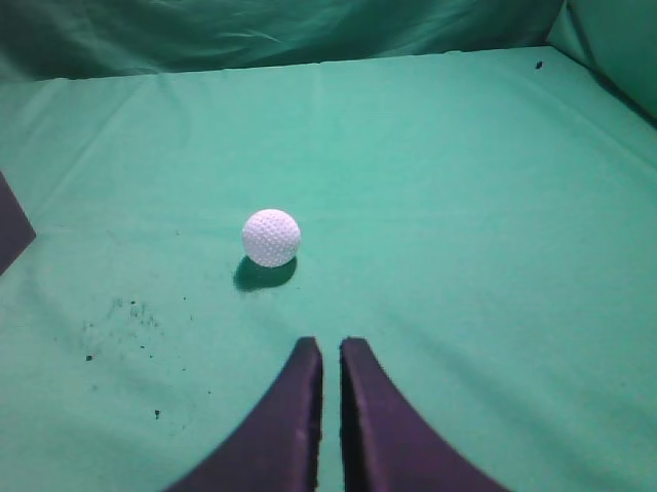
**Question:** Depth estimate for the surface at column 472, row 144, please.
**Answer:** About 472 millimeters

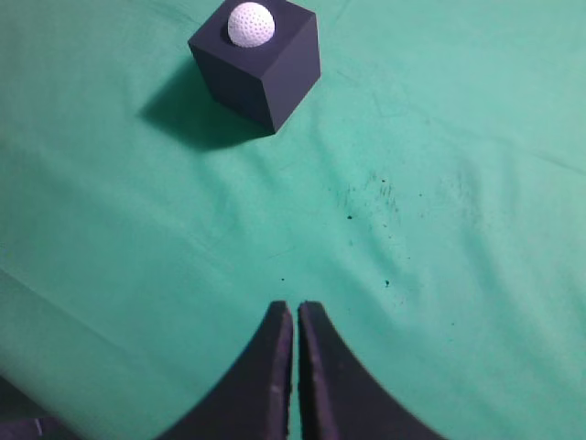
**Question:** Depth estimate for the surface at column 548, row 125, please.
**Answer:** About 416 millimeters

